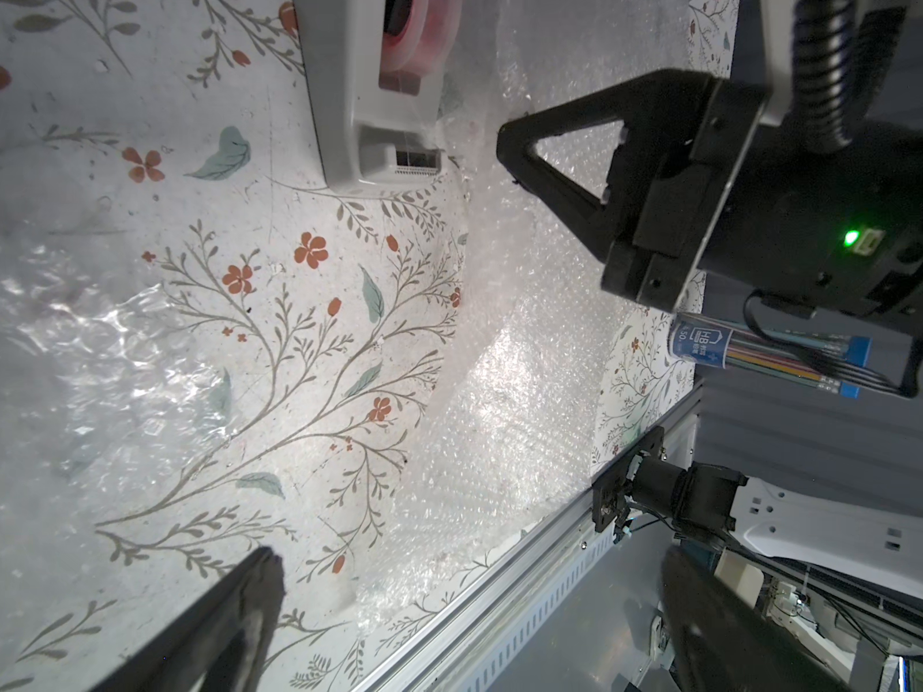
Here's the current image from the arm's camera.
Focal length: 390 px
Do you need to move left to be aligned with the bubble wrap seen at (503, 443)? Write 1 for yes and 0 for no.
0
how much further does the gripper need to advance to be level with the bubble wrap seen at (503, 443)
199mm
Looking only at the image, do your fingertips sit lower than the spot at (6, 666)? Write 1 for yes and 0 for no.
0
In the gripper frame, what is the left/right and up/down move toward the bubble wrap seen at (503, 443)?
right by 32mm / down by 132mm
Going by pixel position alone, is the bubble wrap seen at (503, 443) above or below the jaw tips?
above
